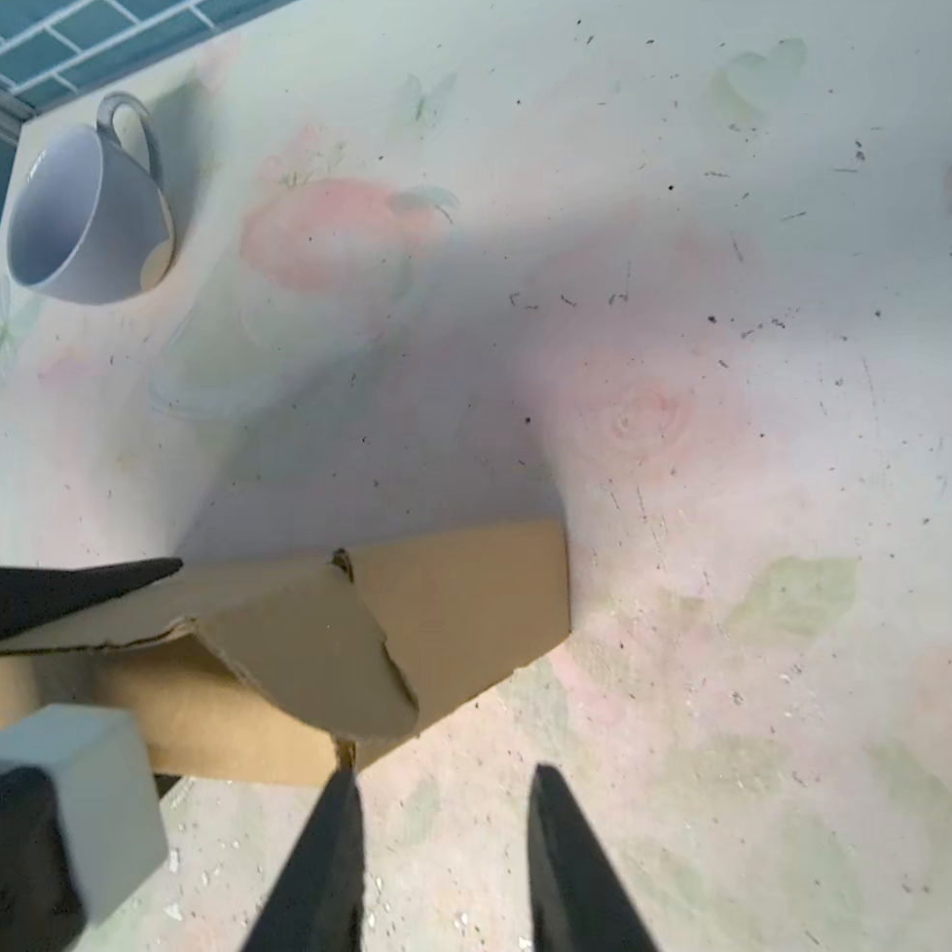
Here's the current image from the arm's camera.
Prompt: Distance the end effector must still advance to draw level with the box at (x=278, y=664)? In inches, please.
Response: The box at (x=278, y=664) is 1.3 inches ahead.

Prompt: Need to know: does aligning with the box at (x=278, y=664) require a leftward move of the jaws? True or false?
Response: True

